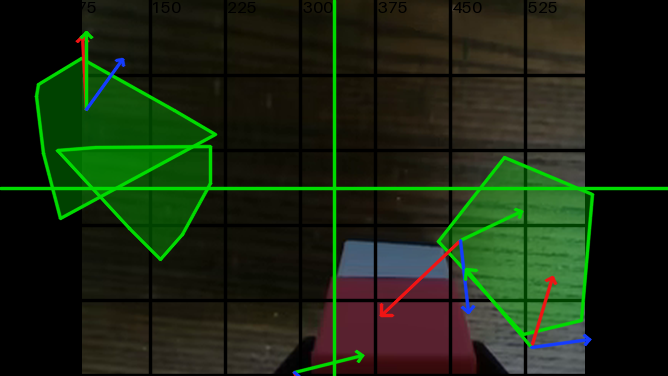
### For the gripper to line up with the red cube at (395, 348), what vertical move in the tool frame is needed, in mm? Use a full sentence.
Aligning the fingers with the red cube at (395, 348), as seen in the wrist camera, takes a vertical move of 14 mm up.

